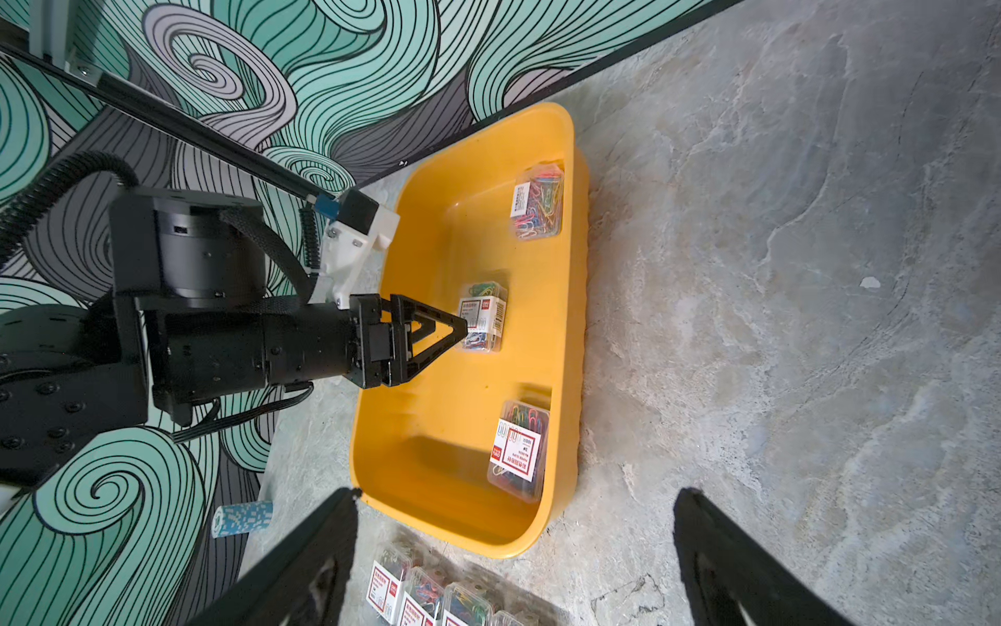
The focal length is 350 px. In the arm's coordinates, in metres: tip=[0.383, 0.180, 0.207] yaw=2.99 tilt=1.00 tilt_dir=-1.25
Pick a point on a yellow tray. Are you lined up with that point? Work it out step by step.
Yellow tray: pixel (425, 424)
Going straight down, the gripper lands at: (677, 481)
Error right in the image ≈ -0.256 m
Error up in the image ≈ 0.047 m
Image right, in the arm's axes = (cos(yaw), sin(yaw)) = (cos(2.99), sin(2.99)) = (-0.989, 0.151)
Image up, in the arm's axes = (-sin(yaw), cos(yaw)) = (-0.151, -0.989)
Move = error right × image right + error up × image up = -0.256 × (-0.989, 0.151) + 0.047 × (-0.151, -0.989) = (0.246, -0.085) m
New position = tip + move = (0.383, 0.180) + (0.246, -0.085) = (0.629, 0.095) m
Distance to move = √(0.246² + (-0.085)²) = 0.260 m
Lined up (within 0.02 m)? 0.260 ≥ 0.02, so no
